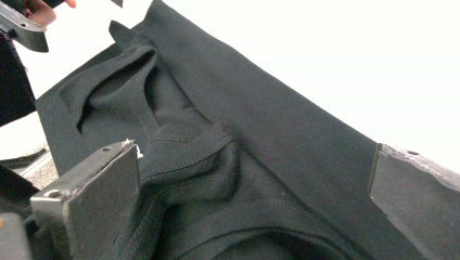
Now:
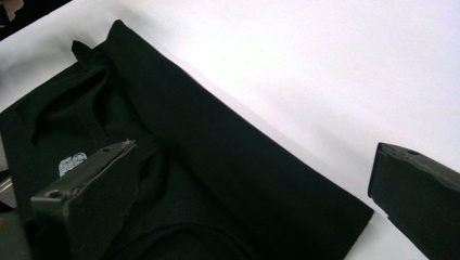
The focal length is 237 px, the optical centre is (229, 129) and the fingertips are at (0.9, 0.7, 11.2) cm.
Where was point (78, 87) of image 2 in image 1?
[126, 68]
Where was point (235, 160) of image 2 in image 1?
[317, 154]
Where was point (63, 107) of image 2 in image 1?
[110, 91]
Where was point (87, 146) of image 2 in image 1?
[137, 134]
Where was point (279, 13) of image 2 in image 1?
out of view
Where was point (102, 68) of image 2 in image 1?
[151, 48]
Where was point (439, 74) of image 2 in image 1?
out of view
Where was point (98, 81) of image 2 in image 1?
[145, 62]
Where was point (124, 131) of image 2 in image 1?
[179, 118]
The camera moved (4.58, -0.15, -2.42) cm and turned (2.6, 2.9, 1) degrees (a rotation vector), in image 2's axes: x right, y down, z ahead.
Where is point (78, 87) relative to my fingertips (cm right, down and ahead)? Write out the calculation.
In image 1: (126, 68)
Lens distortion: small
Corrected for the turn = (126, 68) rotated by (-2.6, -2.9, -1) degrees = (112, 80)
Parallax in x = 112 − 78 = 34 px
Pixels from centre = 112 − 229 = -117 px
Depth = (focal length × move right − pixels from centre × move ahead) ÷ parallax = (237 × 4.58 − (-117) × (-2.42)) ÷ 34 = (1085.46 − 283.14) ÷ 34 = 802.32 ÷ 34 = 23.6 cm
Right of the camera ≈ -15.2 cm
Down from the camera ≈ -4.3 cm
From the fingertips = (right, down, depth) − fingertips = (-15.2, -4.3, 23.6) − (0.9, 0.7, 11.2) = (-16.1, -5.0, 12.4) cm
Between the fingers? no
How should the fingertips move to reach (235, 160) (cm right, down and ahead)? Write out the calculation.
In image 1: (317, 154)
Lens distortion: small
Corrected for the turn = (317, 154) rotated by (-2.6, -2.9, -1) degrees = (305, 163)
Parallax in x = 305 − 235 = 70 px
Pixels from centre = 305 − 229 = 76 px
Depth = (focal length × move right − pixels from centre × move ahead) ÷ parallax = (237 × 4.58 − 76 × (-2.42)) ÷ 70 = (1085.46 − (-183.92)) ÷ 70 = 1269.38 ÷ 70 = 18.1 cm
Right of the camera = (x − centre x) × depth ÷ focal length = (235 − 229) × 18.1 ÷ 237 = 0.5 cm
Down from the camera = (y − centre y) × depth ÷ focal length = (160 − 129) × 18.1 ÷ 237 = 2.4 cm
From the fingertips = (right, down, depth) − fingertips = (0.5, 2.4, 18.1) − (0.9, 0.7, 11.2) = (-0.4, 1.7, 6.9) cm
Between the fingers? no
